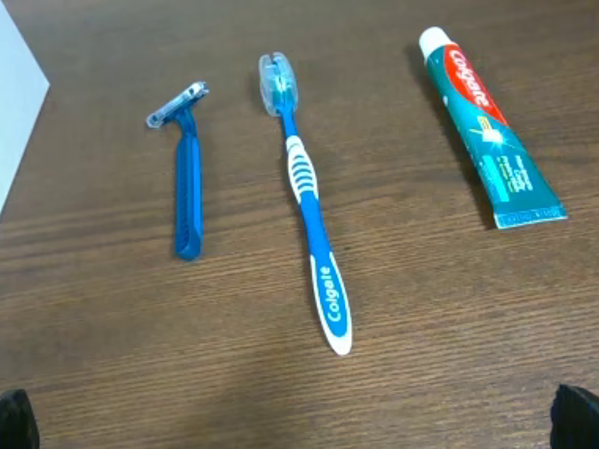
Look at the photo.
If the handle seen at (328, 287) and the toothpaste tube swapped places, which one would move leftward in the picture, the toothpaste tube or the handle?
the toothpaste tube
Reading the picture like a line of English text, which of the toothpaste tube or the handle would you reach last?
the toothpaste tube
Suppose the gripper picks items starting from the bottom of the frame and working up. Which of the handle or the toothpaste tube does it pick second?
the toothpaste tube
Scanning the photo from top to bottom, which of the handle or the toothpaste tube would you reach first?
the toothpaste tube
